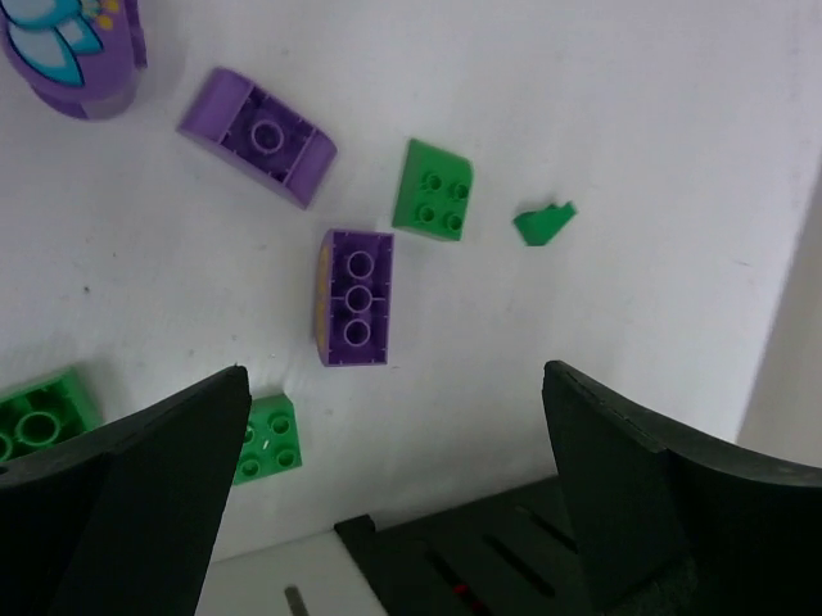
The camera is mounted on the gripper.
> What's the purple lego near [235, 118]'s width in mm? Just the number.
33
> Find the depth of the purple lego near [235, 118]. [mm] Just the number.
208
